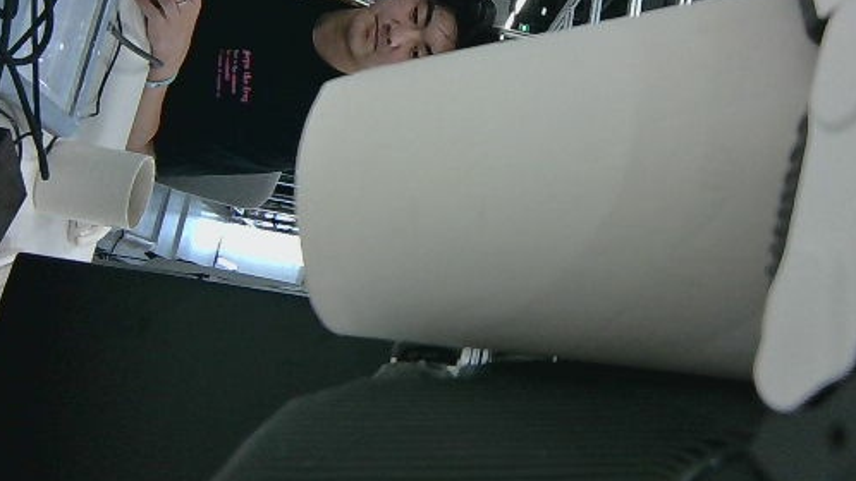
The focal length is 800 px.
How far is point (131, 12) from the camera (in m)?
0.97
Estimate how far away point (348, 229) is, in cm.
12.6
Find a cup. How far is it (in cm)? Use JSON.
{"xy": [95, 184], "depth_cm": 79.0}
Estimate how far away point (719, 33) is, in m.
0.10
